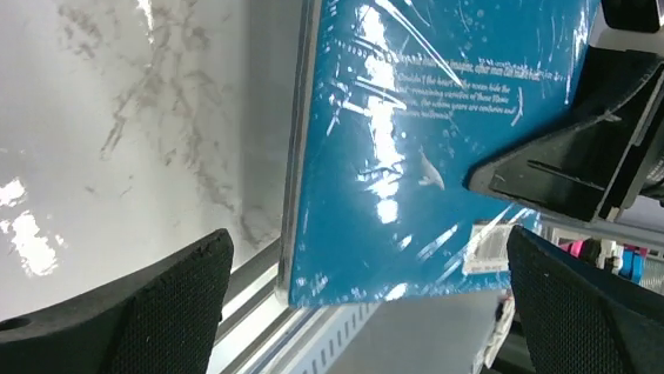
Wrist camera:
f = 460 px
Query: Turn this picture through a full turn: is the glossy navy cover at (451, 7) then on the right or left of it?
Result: right
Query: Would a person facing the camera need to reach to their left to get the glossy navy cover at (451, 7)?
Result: yes
